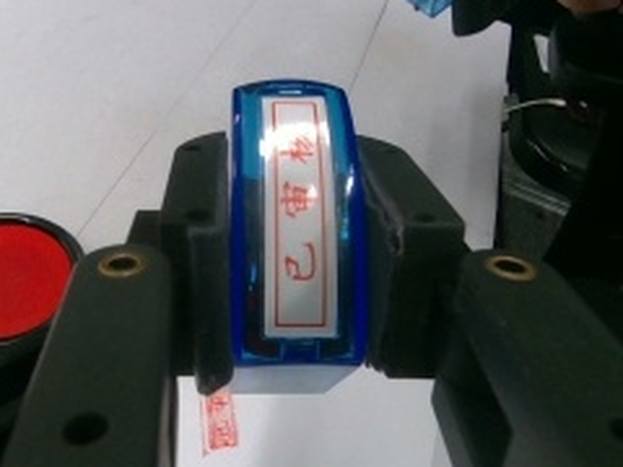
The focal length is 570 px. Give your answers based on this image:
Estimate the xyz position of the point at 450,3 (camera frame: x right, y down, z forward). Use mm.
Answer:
(55, -93, 236)

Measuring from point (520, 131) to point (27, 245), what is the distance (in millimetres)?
730

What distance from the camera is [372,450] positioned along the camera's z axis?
232 millimetres

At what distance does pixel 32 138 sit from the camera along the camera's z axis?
0.920ft

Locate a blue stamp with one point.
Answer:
(294, 237)

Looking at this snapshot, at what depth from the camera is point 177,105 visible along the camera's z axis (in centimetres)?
32.7

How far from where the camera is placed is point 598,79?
13.03 inches

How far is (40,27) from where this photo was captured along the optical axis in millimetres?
337

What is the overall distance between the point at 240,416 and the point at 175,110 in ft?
0.602

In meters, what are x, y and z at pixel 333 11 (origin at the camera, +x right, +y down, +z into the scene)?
(0.016, -0.171, 0.440)

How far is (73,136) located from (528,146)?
66.7cm

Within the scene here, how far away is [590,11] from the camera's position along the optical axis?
0.316m

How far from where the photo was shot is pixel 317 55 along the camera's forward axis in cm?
39.7

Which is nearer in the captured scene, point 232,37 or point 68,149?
point 68,149

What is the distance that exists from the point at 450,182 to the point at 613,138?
0.111m

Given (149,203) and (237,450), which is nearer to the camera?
(237,450)

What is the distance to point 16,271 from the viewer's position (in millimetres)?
221

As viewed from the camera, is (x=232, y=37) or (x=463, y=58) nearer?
(x=232, y=37)
